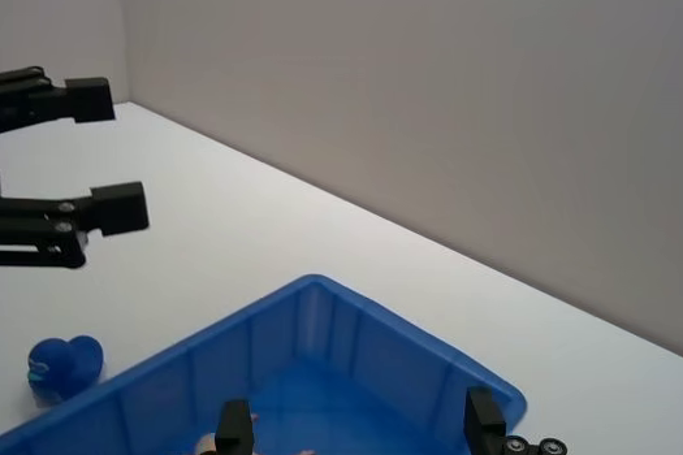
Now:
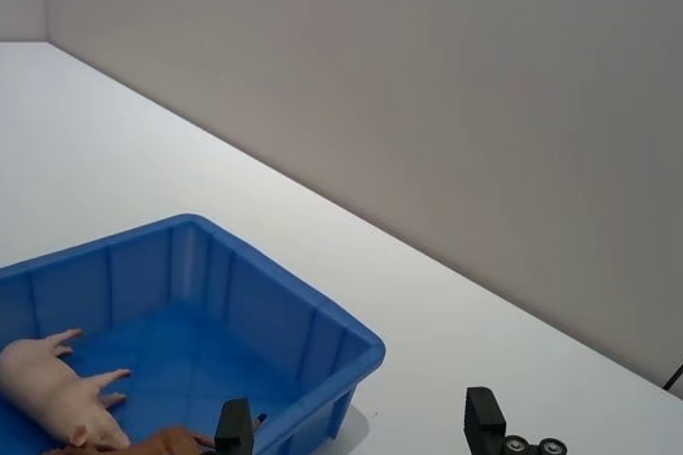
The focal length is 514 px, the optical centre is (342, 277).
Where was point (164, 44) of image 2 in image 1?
[245, 98]
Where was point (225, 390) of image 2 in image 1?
[363, 446]
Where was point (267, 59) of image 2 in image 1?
[349, 105]
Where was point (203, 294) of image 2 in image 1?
[327, 349]
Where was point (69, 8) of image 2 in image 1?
[152, 71]
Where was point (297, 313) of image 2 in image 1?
[430, 368]
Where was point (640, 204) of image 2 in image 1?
out of view
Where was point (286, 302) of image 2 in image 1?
[419, 358]
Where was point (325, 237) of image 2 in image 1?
[424, 276]
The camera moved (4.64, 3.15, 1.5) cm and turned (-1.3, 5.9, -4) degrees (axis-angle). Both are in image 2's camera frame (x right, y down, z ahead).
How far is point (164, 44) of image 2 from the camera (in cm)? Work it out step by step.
In image 1: (245, 98)
Lens distortion: small
With the camera's turn undone = (245, 98) rotated by (1.3, -5.9, 4) degrees = (202, 72)
Disparity in x = 202 - 164 = 38 px
Pixels from centre = 202 - 342 = -140 px
Depth = (focal length × move right - pixels from centre × move ahead) / disparity = (514 × 4.64 - (-140) × 1.5) / 38 = (2384.96 - (-210)) / 38 = 2594.96 / 38 = 68.3 cm
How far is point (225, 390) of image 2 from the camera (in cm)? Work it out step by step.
In image 1: (363, 446)
Lens distortion: small
With the camera's turn undone = (363, 446) rotated by (1.3, -5.9, 4) degrees = (299, 433)
Disparity in x = 299 - 225 = 74 px
Pixels from centre = 299 - 342 = -43 px
Depth = (focal length × move right - pixels from centre × move ahead) / disparity = (514 × 4.64 - (-43) × 1.5) / 74 = (2384.96 - (-64.5)) / 74 = 2449.46 / 74 = 33.1 cm
